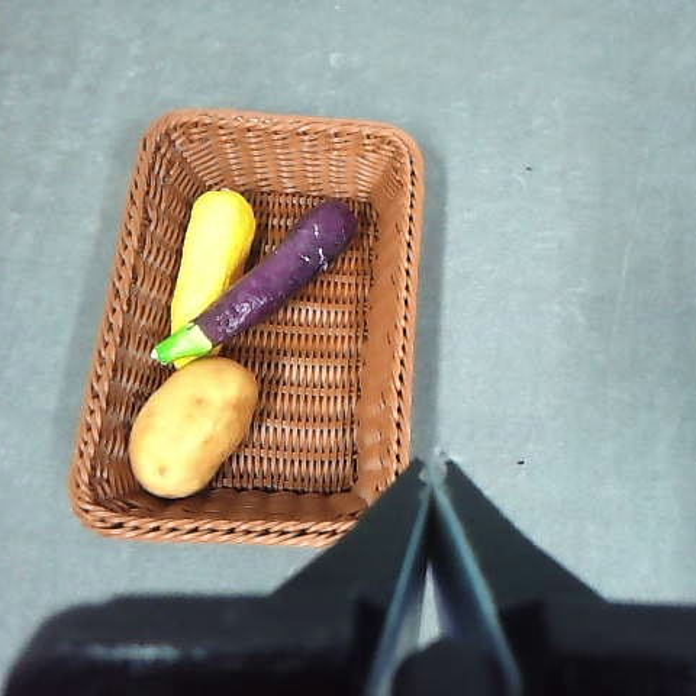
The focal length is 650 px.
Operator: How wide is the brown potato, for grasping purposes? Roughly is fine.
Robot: 0.06 m.
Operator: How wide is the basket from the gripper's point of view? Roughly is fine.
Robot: 0.19 m.
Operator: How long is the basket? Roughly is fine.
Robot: 0.29 m.
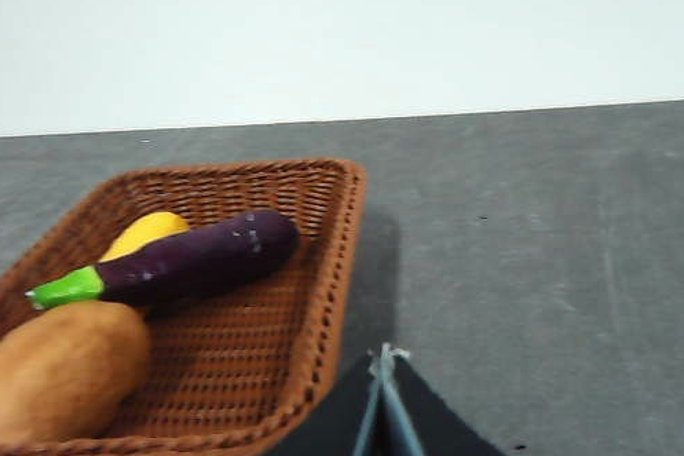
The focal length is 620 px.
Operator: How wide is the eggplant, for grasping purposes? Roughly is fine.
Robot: 0.03 m.
